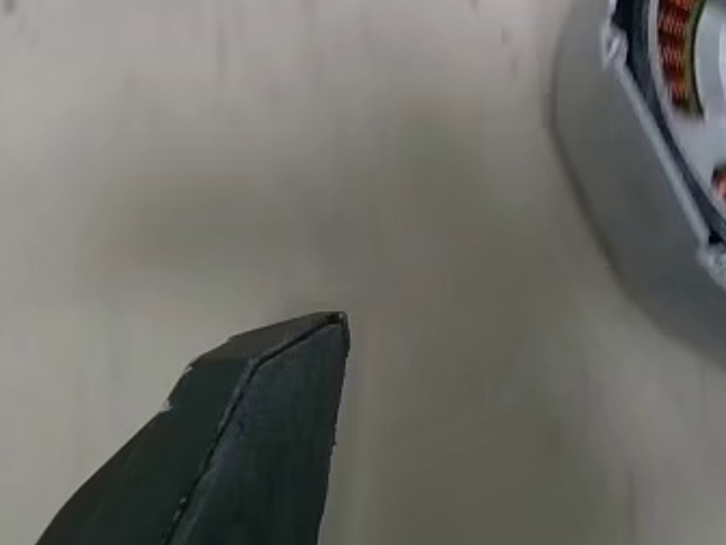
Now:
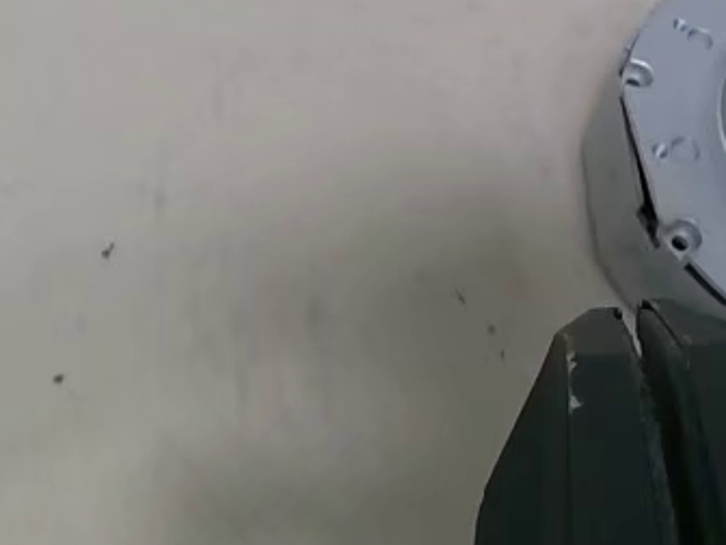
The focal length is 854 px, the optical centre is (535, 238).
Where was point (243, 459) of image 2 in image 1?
[193, 161]
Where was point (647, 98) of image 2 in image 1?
moved
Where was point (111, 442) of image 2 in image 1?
[38, 119]
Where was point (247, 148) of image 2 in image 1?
out of view
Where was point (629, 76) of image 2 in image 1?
moved
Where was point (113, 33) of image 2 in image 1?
out of view
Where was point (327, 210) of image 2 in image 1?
out of view
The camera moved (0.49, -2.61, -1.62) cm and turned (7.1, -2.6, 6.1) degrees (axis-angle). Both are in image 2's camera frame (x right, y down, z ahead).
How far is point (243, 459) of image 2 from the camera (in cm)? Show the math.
Match in image 1: (193, 161)
Lens distortion: small
With the camera's turn undone = (193, 161) rotated by (-7.1, 2.6, -6.1) degrees = (237, 301)
Shift in y = 301 − 459 = -158 px
Pixels from centre = 301 − 238 = 63 px
Depth = (focal length × move down − pixels from centre × move ahead) ÷ shift = (854 × (-2.61) − 63 × (-1.62)) ÷ (-158) = (-2228.94 − (-102.06)) ÷ (-158) = -2126.88 ÷ (-158) = 13.5 cm
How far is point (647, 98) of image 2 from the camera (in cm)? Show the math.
Match in image 1: it moved, so can't triangulate
Depth by eye ≈ 15.8 cm
